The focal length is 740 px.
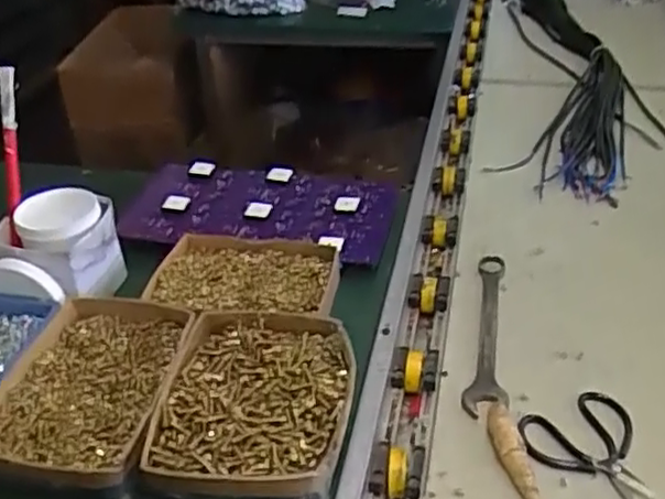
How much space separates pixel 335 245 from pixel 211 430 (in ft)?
1.094

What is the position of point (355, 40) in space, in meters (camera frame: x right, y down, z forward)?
(0.061, -0.561, 1.976)

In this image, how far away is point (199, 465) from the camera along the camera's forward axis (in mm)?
667

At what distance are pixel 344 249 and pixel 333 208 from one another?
118mm

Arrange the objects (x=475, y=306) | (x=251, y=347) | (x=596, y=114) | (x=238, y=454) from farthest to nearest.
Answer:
1. (x=596, y=114)
2. (x=475, y=306)
3. (x=251, y=347)
4. (x=238, y=454)

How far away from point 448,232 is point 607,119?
26.29 inches

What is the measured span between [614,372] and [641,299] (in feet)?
0.523

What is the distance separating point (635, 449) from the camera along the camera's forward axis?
32.30 inches

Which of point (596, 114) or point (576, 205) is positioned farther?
point (596, 114)

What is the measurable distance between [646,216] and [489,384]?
536mm

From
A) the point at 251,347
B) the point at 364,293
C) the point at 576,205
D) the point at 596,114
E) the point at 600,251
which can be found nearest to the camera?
the point at 251,347

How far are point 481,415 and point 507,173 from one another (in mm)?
617

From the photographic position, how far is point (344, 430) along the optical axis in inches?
27.72

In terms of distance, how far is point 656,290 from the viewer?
1.047m

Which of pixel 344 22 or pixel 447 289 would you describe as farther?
pixel 344 22

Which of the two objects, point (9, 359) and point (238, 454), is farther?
point (9, 359)

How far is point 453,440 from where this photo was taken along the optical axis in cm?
84.6

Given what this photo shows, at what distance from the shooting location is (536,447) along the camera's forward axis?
82.0cm

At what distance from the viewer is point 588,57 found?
6.364ft

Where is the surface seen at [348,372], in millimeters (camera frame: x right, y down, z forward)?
(17, 127, 770)

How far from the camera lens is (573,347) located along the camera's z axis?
960 millimetres

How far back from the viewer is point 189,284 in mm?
907

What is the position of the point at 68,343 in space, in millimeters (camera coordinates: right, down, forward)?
(-287, 102, 821)
